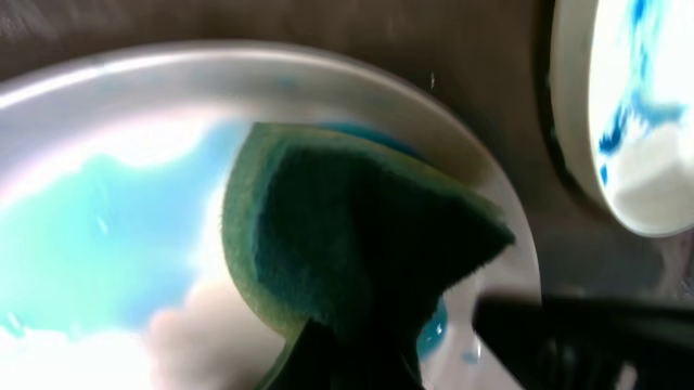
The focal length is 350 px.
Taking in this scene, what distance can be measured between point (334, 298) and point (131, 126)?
0.063 metres

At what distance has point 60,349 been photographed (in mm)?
82

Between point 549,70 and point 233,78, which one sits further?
point 549,70

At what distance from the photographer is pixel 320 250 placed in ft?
0.293

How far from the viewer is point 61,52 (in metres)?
0.070

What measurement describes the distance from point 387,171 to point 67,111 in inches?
2.87

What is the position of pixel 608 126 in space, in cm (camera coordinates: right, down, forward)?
(10.7, -2.9, 14.3)

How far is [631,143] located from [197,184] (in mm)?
177

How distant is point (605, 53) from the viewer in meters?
0.131

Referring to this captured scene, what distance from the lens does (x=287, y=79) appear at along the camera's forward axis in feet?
0.282

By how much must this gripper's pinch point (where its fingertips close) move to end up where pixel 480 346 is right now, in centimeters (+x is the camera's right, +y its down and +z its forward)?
(5.7, 3.0, 5.3)

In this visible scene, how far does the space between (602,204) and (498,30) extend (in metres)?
0.085

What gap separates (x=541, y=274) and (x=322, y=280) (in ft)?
0.375

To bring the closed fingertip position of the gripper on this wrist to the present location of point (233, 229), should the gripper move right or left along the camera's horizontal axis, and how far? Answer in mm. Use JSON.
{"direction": "left", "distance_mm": 28}

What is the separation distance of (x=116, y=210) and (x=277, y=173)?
4.1 centimetres

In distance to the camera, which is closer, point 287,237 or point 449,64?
point 287,237

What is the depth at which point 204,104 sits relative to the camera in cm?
8.0

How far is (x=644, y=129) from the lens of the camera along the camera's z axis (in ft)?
0.511

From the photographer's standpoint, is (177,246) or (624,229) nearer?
(177,246)

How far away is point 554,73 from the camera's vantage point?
12.8 cm

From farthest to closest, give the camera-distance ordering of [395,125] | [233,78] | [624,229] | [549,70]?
[624,229] > [549,70] > [395,125] > [233,78]

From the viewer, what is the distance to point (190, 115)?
80mm

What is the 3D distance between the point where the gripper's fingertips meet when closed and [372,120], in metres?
0.056

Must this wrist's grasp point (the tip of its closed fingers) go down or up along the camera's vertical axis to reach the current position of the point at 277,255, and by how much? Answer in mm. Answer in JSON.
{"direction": "up", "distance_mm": 19}

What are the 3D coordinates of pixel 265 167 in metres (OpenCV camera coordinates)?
(-0.021, -0.007, 0.087)

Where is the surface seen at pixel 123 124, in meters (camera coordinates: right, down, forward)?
(-0.049, -0.016, 0.077)

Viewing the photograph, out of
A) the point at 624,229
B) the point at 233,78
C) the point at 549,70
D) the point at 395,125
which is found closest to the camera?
the point at 233,78
